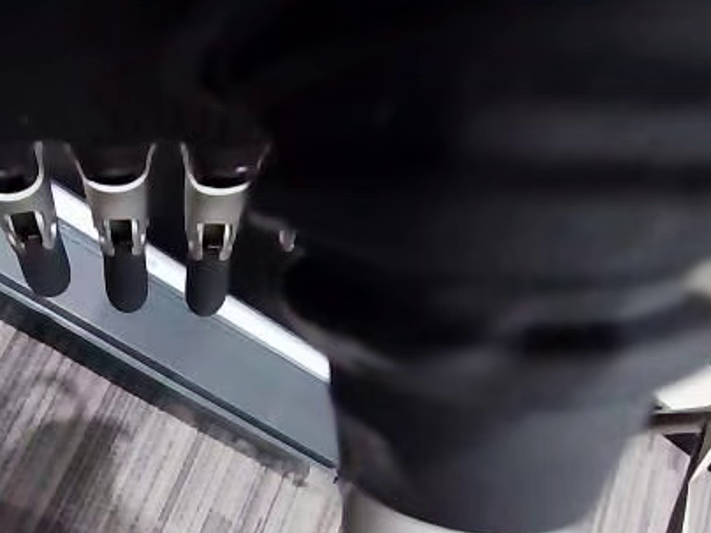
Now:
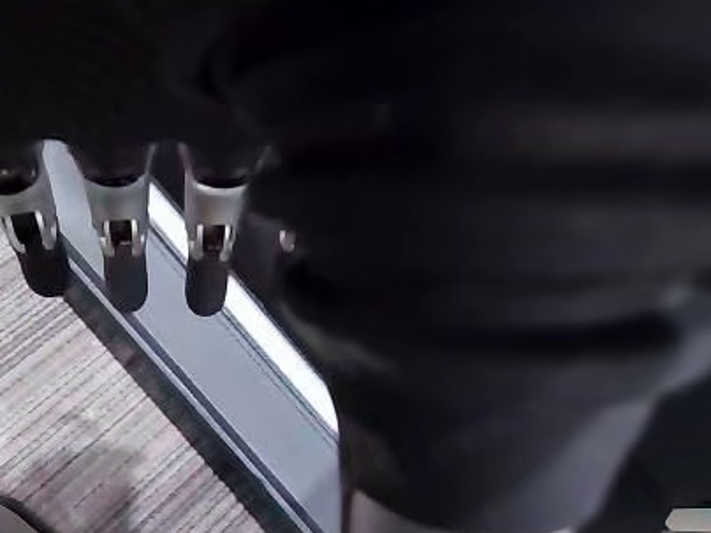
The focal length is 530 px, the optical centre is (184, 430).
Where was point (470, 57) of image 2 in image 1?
on the gripper
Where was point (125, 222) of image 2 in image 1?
on the gripper
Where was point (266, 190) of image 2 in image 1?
on the gripper
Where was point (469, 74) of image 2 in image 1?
on the gripper
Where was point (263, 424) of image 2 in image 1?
hidden
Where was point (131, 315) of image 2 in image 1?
out of view
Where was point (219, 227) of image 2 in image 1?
on the gripper
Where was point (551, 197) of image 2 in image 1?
on the gripper
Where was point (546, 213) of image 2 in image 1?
on the gripper
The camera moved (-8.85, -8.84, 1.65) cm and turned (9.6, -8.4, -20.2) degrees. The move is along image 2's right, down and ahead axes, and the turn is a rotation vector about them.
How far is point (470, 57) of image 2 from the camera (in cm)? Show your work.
Same point in image 1: it moves with the camera, so can't triangulate
Estimated depth: about 4.7 cm
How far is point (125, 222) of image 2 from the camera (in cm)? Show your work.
Same point in image 1: it moves with the camera, so can't triangulate
Estimated depth: about 15.9 cm
